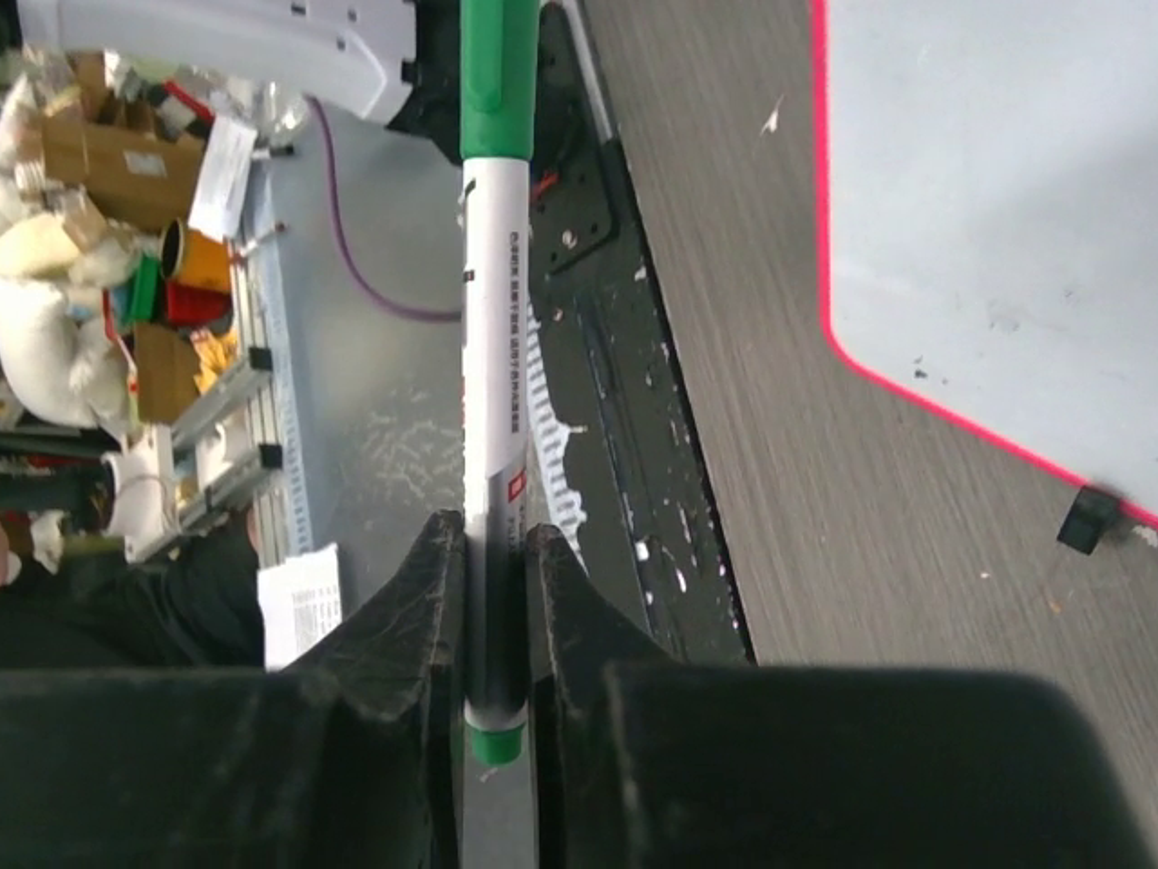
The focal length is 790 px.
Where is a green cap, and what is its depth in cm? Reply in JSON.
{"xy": [491, 62], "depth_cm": 10.9}
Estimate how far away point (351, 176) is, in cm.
79.0
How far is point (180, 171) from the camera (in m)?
2.771
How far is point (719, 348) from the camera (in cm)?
46.5
